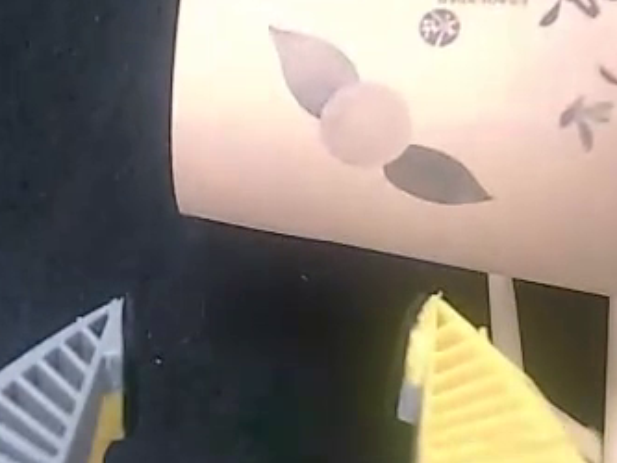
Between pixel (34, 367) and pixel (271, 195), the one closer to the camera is pixel (34, 367).
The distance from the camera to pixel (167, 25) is 0.178 m.
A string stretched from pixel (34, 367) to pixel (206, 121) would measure 0.043 m.
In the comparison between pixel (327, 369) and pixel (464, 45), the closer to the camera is pixel (464, 45).
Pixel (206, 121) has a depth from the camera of 0.125 m.
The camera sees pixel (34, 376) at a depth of 0.107 m.
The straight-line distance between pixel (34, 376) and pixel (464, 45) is 0.073 m.
